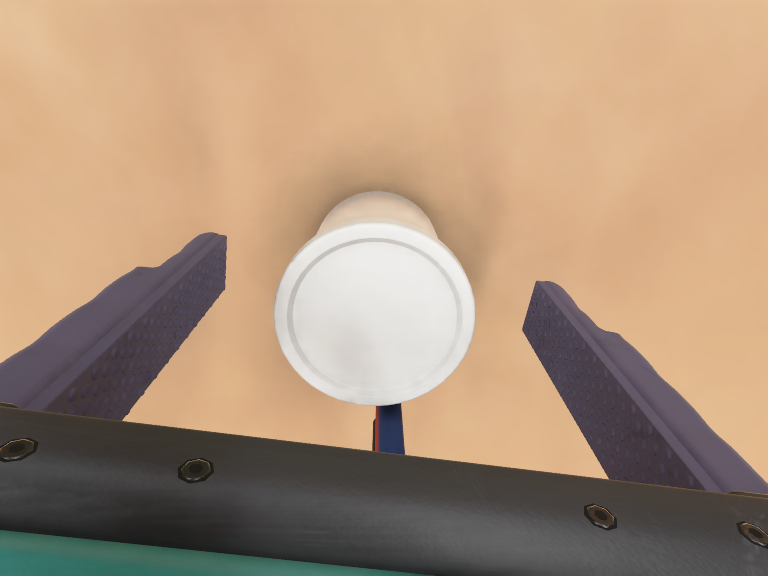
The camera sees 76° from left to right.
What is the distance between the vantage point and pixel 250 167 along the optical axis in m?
0.24

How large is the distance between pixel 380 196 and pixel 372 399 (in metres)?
0.10

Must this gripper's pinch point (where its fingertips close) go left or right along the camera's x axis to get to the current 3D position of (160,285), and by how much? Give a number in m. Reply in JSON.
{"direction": "left", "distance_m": 0.065}

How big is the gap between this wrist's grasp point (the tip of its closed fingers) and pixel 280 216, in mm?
76

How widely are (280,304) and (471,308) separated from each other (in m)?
0.07

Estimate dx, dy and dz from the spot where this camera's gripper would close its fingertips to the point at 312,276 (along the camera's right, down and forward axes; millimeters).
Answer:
(-24, -3, -33)

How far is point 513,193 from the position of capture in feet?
0.81

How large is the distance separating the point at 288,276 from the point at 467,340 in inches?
2.74

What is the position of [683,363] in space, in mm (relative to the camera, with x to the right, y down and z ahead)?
(174, 44, 286)

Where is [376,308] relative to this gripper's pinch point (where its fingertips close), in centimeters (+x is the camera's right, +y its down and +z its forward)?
(-0.1, 0.9, -2.8)

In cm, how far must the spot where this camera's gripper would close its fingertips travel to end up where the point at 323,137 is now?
8.2

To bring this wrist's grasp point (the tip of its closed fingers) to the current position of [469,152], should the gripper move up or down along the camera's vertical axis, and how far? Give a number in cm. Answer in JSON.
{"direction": "up", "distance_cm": 6.5}

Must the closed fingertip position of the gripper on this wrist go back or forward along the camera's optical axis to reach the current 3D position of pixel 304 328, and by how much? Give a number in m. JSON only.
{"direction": "back", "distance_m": 0.025}

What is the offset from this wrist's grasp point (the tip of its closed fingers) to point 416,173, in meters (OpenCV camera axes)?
(0.018, -0.055, 0.036)

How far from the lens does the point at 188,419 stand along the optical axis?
0.30m

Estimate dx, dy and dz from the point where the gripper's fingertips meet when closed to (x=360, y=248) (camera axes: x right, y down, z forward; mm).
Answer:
(-7, -12, -37)

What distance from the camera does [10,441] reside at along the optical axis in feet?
0.22

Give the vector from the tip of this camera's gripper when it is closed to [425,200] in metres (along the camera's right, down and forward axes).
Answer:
(0.023, -0.043, 0.041)

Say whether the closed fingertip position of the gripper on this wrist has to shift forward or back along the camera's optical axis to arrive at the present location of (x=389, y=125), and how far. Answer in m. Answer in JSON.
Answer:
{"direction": "forward", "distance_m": 0.027}

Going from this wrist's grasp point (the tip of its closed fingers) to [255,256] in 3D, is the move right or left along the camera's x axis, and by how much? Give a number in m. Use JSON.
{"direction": "left", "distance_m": 0.066}
